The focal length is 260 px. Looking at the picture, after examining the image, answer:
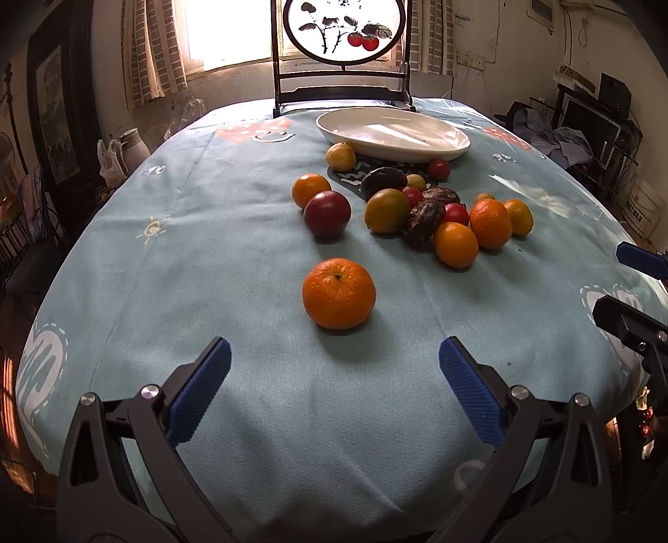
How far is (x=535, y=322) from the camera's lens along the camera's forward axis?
0.146 m

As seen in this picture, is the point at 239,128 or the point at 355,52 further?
the point at 355,52

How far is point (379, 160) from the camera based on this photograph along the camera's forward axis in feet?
1.064

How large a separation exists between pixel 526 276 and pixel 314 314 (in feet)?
0.611

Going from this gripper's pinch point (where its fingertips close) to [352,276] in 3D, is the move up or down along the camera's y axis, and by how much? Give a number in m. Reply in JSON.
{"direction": "up", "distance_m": 0.028}

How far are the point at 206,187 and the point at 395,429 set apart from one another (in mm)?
322

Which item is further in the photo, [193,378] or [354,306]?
[354,306]

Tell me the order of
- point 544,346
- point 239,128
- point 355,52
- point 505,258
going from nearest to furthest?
1. point 544,346
2. point 505,258
3. point 239,128
4. point 355,52

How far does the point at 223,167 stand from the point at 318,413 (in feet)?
1.091

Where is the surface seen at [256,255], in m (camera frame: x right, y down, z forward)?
(-0.064, -0.008, 0.206)

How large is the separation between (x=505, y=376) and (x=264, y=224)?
9.04 inches

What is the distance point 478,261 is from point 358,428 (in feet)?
0.542

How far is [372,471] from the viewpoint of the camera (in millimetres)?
93

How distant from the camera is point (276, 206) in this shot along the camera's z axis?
0.842 ft

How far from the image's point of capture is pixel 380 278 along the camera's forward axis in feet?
0.615

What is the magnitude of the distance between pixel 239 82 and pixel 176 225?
3.732 feet

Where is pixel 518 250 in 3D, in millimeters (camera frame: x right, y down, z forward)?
(183, -14, 207)

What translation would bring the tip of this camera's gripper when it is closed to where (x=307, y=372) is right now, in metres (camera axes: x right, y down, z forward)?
(-0.015, 0.026, 0.006)

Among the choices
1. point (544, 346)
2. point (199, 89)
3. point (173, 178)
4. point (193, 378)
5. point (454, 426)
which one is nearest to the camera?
point (193, 378)

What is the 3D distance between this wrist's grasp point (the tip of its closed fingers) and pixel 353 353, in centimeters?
2.6

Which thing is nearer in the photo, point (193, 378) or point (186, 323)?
point (193, 378)

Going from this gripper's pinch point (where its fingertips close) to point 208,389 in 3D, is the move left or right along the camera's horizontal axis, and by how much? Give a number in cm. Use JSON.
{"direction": "left", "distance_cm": 5.0}

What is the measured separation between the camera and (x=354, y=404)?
12.2 centimetres

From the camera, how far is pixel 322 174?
1.009 feet

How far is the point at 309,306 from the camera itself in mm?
148

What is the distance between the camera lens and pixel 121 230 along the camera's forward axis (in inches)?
9.14

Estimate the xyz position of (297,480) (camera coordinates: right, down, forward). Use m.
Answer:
(-0.018, 0.103, 0.090)
